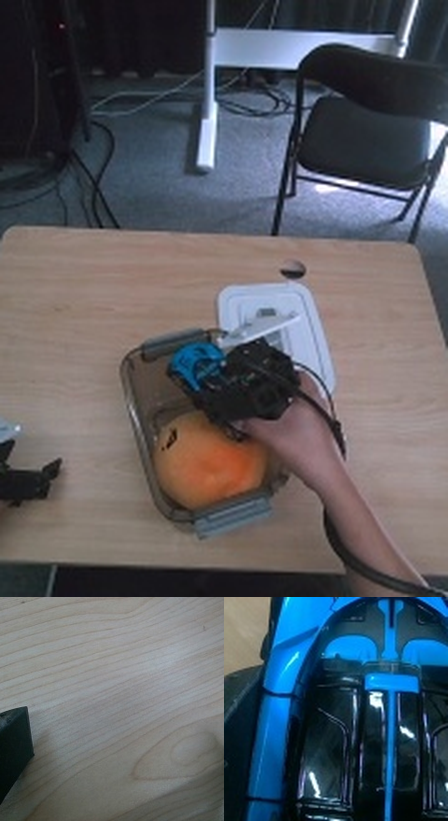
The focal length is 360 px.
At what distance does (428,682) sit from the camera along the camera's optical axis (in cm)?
8.0

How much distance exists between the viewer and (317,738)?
0.262 ft

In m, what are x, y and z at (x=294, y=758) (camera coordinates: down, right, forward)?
(0.011, -0.009, 0.079)

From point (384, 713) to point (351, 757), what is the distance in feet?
0.038

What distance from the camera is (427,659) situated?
8.2 centimetres

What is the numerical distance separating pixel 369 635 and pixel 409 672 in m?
0.013

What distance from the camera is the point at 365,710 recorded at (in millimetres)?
78

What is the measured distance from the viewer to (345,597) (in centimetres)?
8.5

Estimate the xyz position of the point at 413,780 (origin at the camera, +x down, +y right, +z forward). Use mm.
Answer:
(14, 16, 74)

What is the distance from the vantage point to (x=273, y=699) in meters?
0.081

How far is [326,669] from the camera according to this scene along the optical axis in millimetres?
83

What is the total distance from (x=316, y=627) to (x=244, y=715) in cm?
2.7

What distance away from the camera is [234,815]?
0.236ft

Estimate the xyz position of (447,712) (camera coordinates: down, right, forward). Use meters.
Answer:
(0.001, 0.024, 0.078)

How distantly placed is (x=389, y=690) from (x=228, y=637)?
25.5 centimetres

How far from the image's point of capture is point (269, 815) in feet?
0.243
